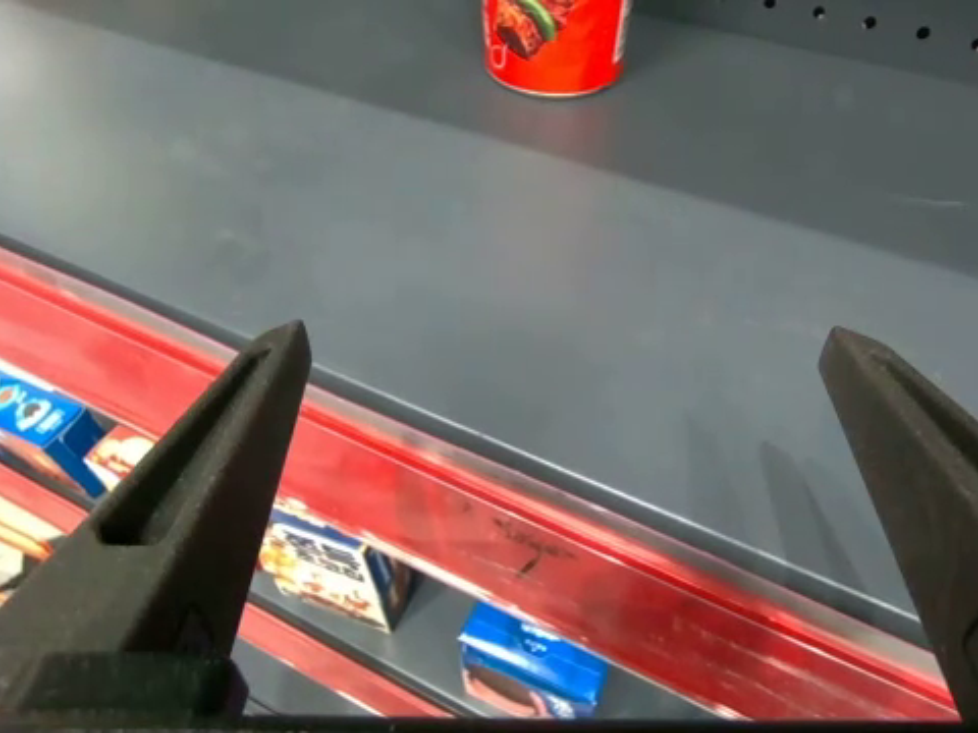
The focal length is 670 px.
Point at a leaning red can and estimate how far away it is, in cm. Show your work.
Pixel: (557, 47)
Edges: (485, 48), (620, 48)
Span in the image = 620 - 485 = 135 px
Physical span ≈ 6.0 cm
Depth = focal length · physical span / span in the image = 670 · 6.0 / 135 = 29.8 cm
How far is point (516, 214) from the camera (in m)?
0.243
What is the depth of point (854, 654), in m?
0.148
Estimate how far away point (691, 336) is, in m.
0.208
